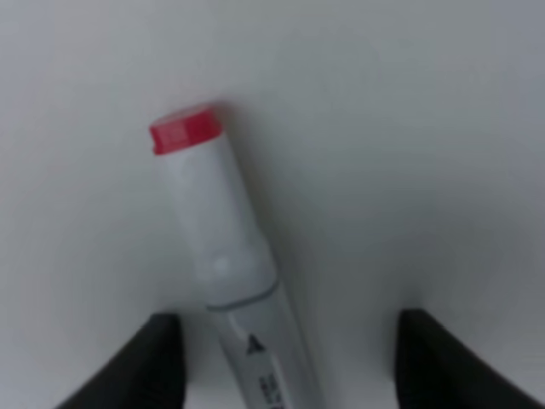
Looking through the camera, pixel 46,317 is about twelve centimetres away.
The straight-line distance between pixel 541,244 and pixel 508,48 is four centimetres.
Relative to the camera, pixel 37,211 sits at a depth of eleven centimetres.
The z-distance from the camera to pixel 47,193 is eleven centimetres.
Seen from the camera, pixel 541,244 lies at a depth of twelve centimetres.
